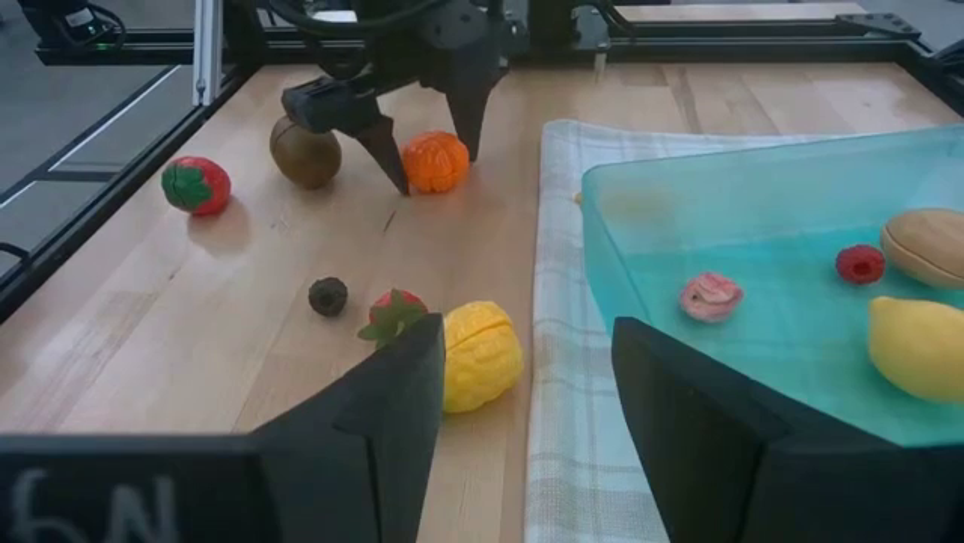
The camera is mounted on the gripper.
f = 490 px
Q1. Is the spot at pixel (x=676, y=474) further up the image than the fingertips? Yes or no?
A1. No

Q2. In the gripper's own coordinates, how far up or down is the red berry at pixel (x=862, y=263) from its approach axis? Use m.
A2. Down 0.043 metres

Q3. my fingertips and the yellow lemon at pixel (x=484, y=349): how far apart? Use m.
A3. 0.125 metres

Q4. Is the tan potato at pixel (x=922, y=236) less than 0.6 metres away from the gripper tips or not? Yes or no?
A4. Yes

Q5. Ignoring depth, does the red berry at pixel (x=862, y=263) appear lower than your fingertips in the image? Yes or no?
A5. No

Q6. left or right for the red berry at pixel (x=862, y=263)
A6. Right

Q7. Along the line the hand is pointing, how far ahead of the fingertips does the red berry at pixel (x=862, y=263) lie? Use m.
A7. 0.171 metres

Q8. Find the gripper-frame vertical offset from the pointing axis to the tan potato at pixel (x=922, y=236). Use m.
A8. Down 0.025 metres

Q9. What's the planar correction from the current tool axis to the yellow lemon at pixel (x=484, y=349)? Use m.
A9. Left 0.009 metres, then down 0.063 metres

